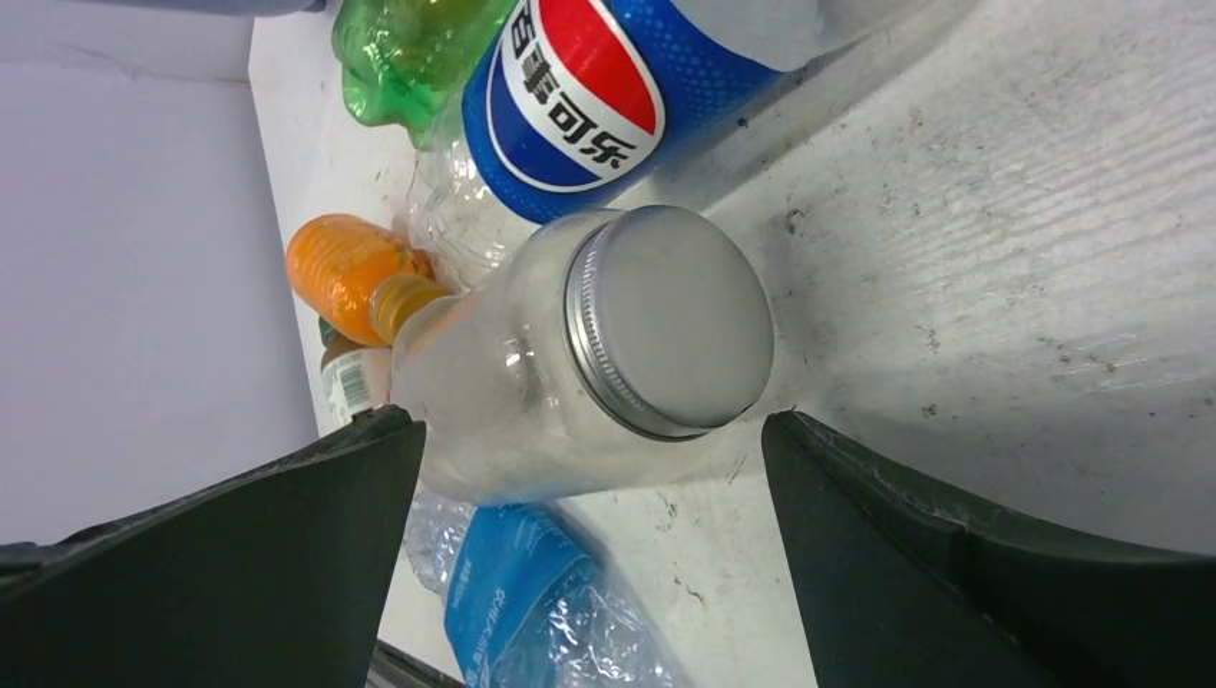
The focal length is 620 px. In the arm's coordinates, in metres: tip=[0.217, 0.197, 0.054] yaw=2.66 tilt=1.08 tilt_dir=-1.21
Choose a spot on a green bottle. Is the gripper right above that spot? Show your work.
Green bottle: pixel (412, 43)
Spot straight below the gripper: (590, 419)
Offset right in the image ≈ -0.101 m
Offset up in the image ≈ 0.101 m
Image right, in the arm's axes = (cos(yaw), sin(yaw)) = (cos(2.66), sin(2.66)) = (-0.886, 0.463)
Image up, in the arm's axes = (-sin(yaw), cos(yaw)) = (-0.463, -0.886)
Move = offset right · image right + offset up · image up = -0.101 · (-0.886, 0.463) + 0.101 · (-0.463, -0.886) = (0.043, -0.136) m
Goal = tip + move = (0.217, 0.197) + (0.043, -0.136) = (0.260, 0.061) m
Length of the move = √(0.043² + (-0.136)²) = 0.143 m
Lined up (within 0.02 m)? 0.143 ≥ 0.02, so no
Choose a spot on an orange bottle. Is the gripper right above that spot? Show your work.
Orange bottle: pixel (347, 254)
Spot straight below the gripper: (590, 419)
Offset right in the image ≈ -0.245 m
Offset up in the image ≈ 0.018 m
Image right, in the arm's axes = (cos(yaw), sin(yaw)) = (cos(2.66), sin(2.66)) = (-0.886, 0.463)
Image up, in the arm's axes = (-sin(yaw), cos(yaw)) = (-0.463, -0.886)
Move = offset right · image right + offset up · image up = -0.245 · (-0.886, 0.463) + 0.018 · (-0.463, -0.886) = (0.209, -0.129) m
Goal = tip + move = (0.217, 0.197) + (0.209, -0.129) = (0.426, 0.068) m
Length of the move = √(0.209² + (-0.129)²) = 0.246 m
Lined up (within 0.02 m)? 0.246 ≥ 0.02, so no
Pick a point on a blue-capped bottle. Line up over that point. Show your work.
Blue-capped bottle: pixel (610, 78)
Spot straight below the gripper: (590, 419)
Offset right in the image ≈ 0.007 m
Offset up in the image ≈ 0.075 m
Image right, in the arm's axes = (cos(yaw), sin(yaw)) = (cos(2.66), sin(2.66)) = (-0.886, 0.463)
Image up, in the arm's axes = (-sin(yaw), cos(yaw)) = (-0.463, -0.886)
Move = offset right · image right + offset up · image up = 0.007 · (-0.886, 0.463) + 0.075 · (-0.463, -0.886) = (-0.041, -0.063) m
Goal = tip + move = (0.217, 0.197) + (-0.041, -0.063) = (0.176, 0.134) m
Length of the move = √((-0.041)² + (-0.063)²) = 0.075 m
Lined up before moving (within 0.02 m)? 0.075 ≥ 0.02, so no
